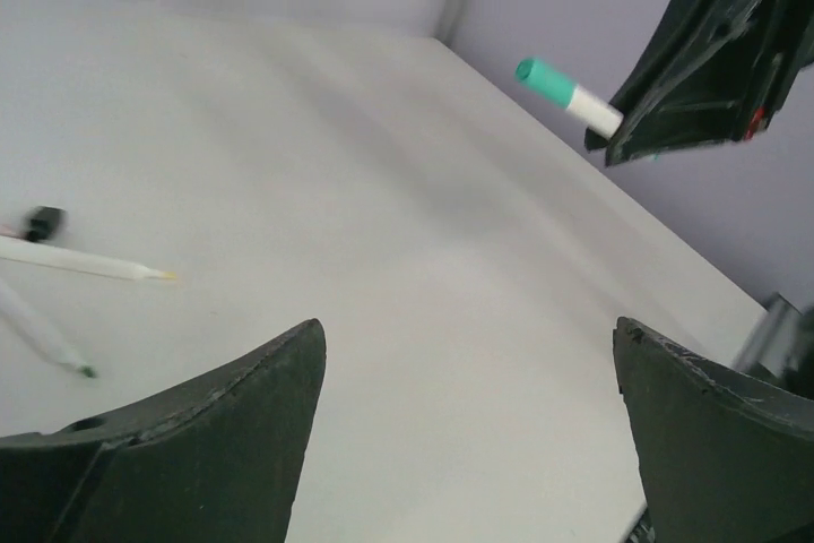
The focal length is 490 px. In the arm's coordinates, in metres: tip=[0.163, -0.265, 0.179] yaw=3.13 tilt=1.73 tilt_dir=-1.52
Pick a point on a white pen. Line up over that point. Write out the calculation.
White pen: pixel (15, 249)
Where the gripper would land: (340, 537)
Error right in the image ≈ -0.220 m
Error up in the image ≈ 0.123 m
Image right, in the arm's axes = (cos(yaw), sin(yaw)) = (cos(3.13), sin(3.13)) = (-1.000, 0.012)
Image up, in the arm's axes = (-sin(yaw), cos(yaw)) = (-0.012, -1.000)
Move = error right * image right + error up * image up = -0.220 * (-1.000, 0.012) + 0.123 * (-0.012, -1.000) = (0.219, -0.126) m
Target = tip + move = (0.163, -0.265) + (0.219, -0.126) = (0.382, -0.391) m
Distance to move = sqrt(0.219^2 + (-0.126)^2) = 0.253 m
Lined up before moving (within 0.02 m)? 0.253 >= 0.02, so no
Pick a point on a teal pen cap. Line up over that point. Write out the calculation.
Teal pen cap: pixel (537, 74)
Where the gripper would land: (340, 537)
Error right in the image ≈ 0.012 m
Error up in the image ≈ 0.115 m
Image right, in the arm's axes = (cos(yaw), sin(yaw)) = (cos(3.13), sin(3.13)) = (-1.000, 0.012)
Image up, in the arm's axes = (-sin(yaw), cos(yaw)) = (-0.012, -1.000)
Move = error right * image right + error up * image up = 0.012 * (-1.000, 0.012) + 0.115 * (-0.012, -1.000) = (-0.013, -0.115) m
Target = tip + move = (0.163, -0.265) + (-0.013, -0.115) = (0.150, -0.380) m
Distance to move = sqrt((-0.013)^2 + (-0.115)^2) = 0.116 m
Lined up before moving (within 0.02 m)? 0.116 >= 0.02, so no
